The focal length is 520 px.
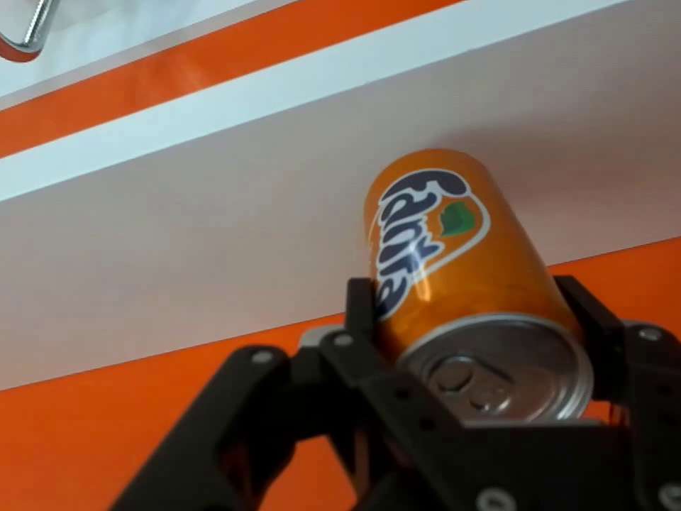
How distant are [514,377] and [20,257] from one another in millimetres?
248

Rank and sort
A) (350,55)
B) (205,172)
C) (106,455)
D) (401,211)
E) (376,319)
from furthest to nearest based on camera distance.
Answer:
1. (106,455)
2. (205,172)
3. (350,55)
4. (401,211)
5. (376,319)

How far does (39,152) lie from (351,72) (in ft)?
0.473

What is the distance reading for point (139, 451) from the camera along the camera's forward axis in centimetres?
38.2

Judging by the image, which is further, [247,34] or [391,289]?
[247,34]

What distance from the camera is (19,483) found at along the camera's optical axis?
40.6 cm

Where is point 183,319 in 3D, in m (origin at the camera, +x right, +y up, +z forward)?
(-0.104, -0.043, 0.351)

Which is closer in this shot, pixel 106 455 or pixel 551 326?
pixel 551 326

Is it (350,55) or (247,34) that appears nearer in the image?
(350,55)

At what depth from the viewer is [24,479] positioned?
1.330 feet

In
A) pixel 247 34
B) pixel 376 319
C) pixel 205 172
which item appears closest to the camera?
pixel 376 319

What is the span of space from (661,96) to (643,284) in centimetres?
14.7

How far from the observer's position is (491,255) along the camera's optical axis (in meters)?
0.143

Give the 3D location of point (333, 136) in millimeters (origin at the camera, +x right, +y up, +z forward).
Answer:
(-3, 48, 209)

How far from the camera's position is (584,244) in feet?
1.011

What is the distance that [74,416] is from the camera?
412 millimetres

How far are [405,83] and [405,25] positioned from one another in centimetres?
2.3

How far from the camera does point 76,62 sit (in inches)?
26.28

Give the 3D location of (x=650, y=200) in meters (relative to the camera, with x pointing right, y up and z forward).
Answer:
(0.167, 0.030, 0.270)

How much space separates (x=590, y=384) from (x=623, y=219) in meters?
0.186

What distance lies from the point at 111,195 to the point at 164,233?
35 mm

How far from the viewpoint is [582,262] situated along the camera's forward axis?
1.073ft

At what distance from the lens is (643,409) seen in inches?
3.36
